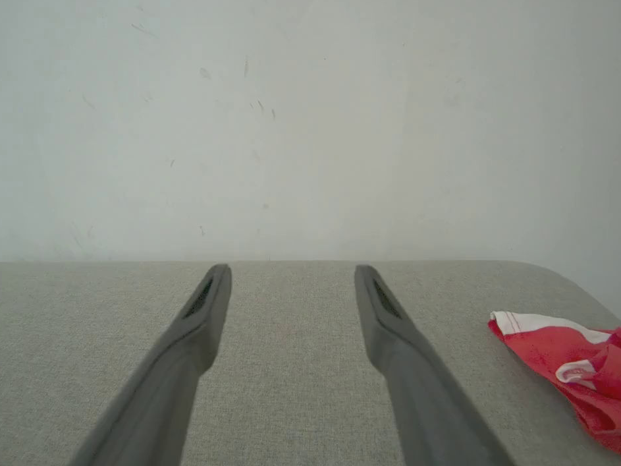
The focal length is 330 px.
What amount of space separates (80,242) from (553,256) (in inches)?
34.88

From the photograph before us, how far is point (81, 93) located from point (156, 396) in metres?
0.604

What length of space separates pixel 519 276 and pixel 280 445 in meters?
0.373

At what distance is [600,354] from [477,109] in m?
0.368

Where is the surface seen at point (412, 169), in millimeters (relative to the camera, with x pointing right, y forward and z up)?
(162, 528, 102)

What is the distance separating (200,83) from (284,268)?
0.309 m

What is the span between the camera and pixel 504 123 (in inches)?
19.32

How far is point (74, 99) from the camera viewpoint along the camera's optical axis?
502 millimetres

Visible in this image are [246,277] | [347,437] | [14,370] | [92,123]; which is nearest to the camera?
[347,437]

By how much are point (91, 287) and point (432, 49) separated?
56.1cm

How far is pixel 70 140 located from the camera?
53.1 centimetres

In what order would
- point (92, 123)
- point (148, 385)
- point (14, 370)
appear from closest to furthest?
point (148, 385) → point (14, 370) → point (92, 123)

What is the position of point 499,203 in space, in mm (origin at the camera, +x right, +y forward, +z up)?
(311, 547, 48)

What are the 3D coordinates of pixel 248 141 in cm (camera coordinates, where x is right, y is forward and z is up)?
(-10.0, 51.9, 14.7)

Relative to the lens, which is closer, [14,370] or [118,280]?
[14,370]

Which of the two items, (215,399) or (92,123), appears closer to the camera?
(215,399)

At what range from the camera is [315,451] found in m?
0.221

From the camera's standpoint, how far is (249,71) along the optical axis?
474 mm

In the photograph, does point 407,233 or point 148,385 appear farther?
point 407,233

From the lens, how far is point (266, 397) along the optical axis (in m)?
0.256

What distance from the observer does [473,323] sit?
338mm

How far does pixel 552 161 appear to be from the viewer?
1.676 ft

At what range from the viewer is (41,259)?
64.2cm
